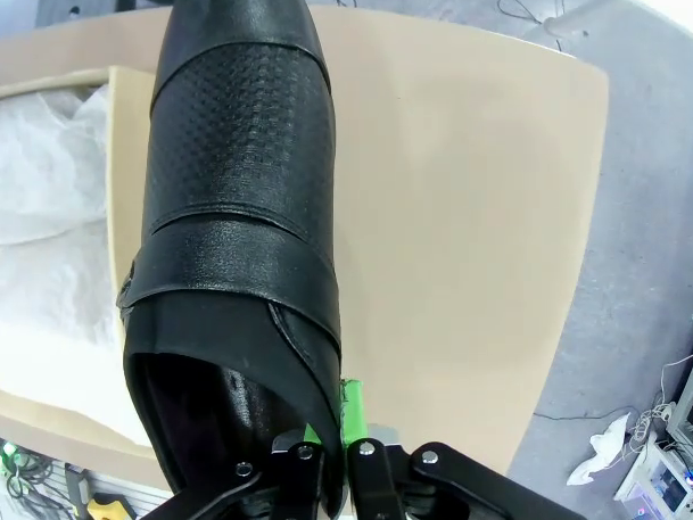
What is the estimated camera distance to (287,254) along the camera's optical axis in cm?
10.4

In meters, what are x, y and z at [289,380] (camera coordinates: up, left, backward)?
(-0.028, 0.013, -0.093)

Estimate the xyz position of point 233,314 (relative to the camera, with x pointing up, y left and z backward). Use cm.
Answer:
(-1.2, 2.5, -9.1)

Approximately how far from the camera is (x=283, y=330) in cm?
9.5

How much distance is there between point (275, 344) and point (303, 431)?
0.03 meters

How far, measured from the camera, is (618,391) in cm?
37.9

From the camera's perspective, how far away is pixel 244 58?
113 millimetres

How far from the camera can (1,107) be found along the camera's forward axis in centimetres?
26.9

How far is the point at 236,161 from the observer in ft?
0.35

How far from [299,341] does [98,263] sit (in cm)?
27.6

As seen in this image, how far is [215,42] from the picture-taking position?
114 millimetres

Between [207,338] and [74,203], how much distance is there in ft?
0.92

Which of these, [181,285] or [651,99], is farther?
[651,99]

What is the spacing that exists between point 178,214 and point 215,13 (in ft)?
0.24

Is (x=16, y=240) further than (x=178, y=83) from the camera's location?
Yes

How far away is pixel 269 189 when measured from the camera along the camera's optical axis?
0.11 m

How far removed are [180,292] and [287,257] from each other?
0.092ft

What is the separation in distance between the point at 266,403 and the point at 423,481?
60 millimetres

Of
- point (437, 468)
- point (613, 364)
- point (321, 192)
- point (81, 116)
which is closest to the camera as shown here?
point (437, 468)

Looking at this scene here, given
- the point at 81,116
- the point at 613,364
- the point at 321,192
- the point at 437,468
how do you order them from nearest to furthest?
the point at 437,468, the point at 321,192, the point at 81,116, the point at 613,364

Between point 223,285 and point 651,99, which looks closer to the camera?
point 223,285

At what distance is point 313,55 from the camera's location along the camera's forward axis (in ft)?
0.41

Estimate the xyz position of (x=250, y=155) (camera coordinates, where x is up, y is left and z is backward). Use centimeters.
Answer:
(2.8, 2.6, -10.8)
